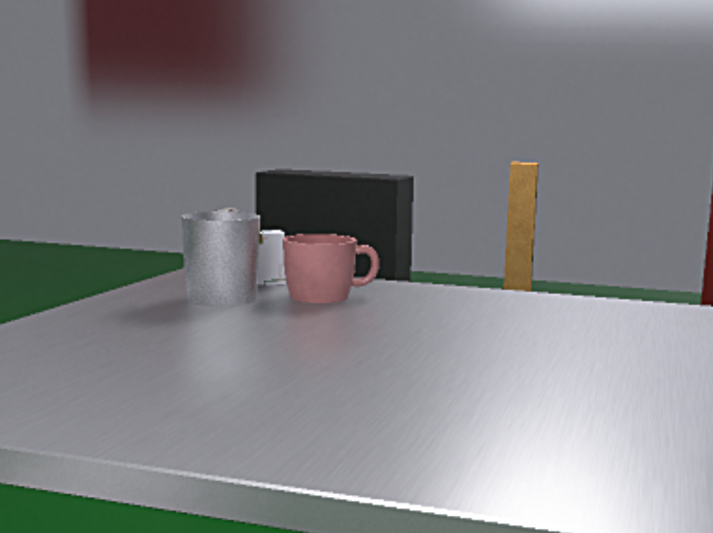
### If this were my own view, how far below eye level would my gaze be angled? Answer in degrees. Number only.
10

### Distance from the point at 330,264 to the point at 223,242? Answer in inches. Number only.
5.1

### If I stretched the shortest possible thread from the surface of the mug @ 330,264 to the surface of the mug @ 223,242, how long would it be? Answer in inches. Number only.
1.2

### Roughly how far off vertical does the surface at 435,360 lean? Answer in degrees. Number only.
90

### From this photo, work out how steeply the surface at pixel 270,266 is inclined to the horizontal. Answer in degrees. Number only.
90

